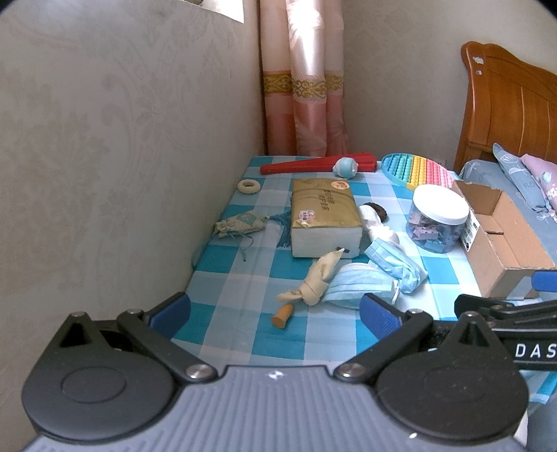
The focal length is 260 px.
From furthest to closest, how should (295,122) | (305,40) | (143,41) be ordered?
(295,122) > (305,40) > (143,41)

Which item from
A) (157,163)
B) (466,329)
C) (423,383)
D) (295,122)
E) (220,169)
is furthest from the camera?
(295,122)

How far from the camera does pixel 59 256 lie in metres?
0.13

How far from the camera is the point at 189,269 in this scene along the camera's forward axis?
33.9 centimetres

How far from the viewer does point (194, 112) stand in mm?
311

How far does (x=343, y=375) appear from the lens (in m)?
0.05

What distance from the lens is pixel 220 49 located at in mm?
354

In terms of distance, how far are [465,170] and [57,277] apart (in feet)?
4.49

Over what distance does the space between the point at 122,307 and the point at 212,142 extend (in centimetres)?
28.3

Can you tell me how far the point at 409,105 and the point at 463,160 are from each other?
0.38 m

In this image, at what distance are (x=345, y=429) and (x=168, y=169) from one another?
0.29m

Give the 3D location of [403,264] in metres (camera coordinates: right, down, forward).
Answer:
(0.158, 0.040, 0.293)

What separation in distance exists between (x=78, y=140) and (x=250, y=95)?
0.52m

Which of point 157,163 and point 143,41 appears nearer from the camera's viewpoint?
point 143,41

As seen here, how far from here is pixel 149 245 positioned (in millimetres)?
245

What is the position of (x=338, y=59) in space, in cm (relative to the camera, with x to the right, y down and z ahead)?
(17.6, -48.8, 60.1)

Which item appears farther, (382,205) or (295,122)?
(295,122)

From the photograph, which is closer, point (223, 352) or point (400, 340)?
point (400, 340)

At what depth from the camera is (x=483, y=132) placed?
0.85m

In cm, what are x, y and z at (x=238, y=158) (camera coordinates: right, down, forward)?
(-7.9, -15.6, 53.2)

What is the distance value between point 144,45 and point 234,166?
337 mm

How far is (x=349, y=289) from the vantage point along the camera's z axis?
10.72 inches

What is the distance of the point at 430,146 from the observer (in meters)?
1.13
